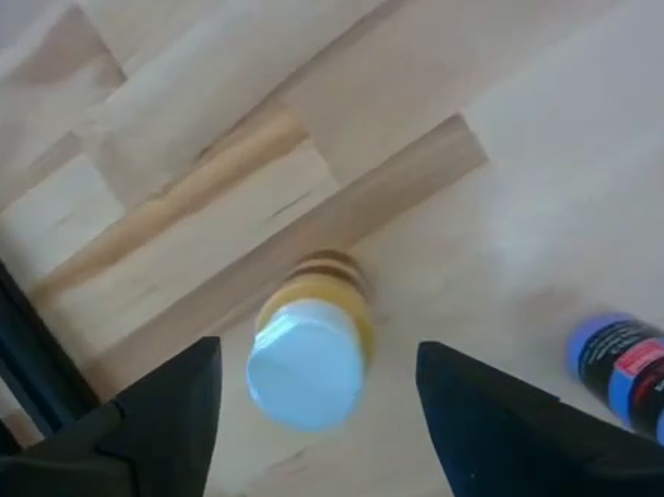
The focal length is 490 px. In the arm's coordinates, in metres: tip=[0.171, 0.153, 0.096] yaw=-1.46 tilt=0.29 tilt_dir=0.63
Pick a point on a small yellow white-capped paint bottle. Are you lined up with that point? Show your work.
Small yellow white-capped paint bottle: pixel (307, 353)
Spot straight below the gripper: (320, 359)
Error right in the image ≈ -0.003 m
Error up in the image ≈ 0.001 m
Image right, in the arm's axes = (cos(yaw), sin(yaw)) = (cos(-1.46), sin(-1.46)) = (0.111, -0.994)
Image up, in the arm's axes = (-sin(yaw), cos(yaw)) = (0.994, 0.111)
Move = error right * image right + error up * image up = -0.003 * (0.111, -0.994) + 0.001 * (0.994, 0.111) = (0.001, 0.003) m
Target = tip + move = (0.171, 0.153) + (0.001, 0.003) = (0.172, 0.156) m
Length of the move = sqrt(0.001^2 + 0.003^2) = 0.003 m
Lined up (within 0.02 m)? 0.003 < 0.02, so yes
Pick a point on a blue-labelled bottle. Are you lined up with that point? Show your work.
Blue-labelled bottle: pixel (661, 394)
Spot straight below the gripper: (320, 359)
Error right in the image ≈ 0.097 m
Error up in the image ≈ -0.019 m
Image right, in the arm's axes = (cos(yaw), sin(yaw)) = (cos(-1.46), sin(-1.46)) = (0.111, -0.994)
Image up, in the arm's axes = (-sin(yaw), cos(yaw)) = (0.994, 0.111)
Move = error right * image right + error up * image up = 0.097 * (0.111, -0.994) + (-0.019) * (0.994, 0.111) = (-0.008, -0.099) m
Target = tip + move = (0.171, 0.153) + (-0.008, -0.099) = (0.163, 0.054) m
Length of the move = sqrt((-0.008)^2 + (-0.099)^2) = 0.099 m
Lined up (within 0.02 m)? 0.099 >= 0.02, so no
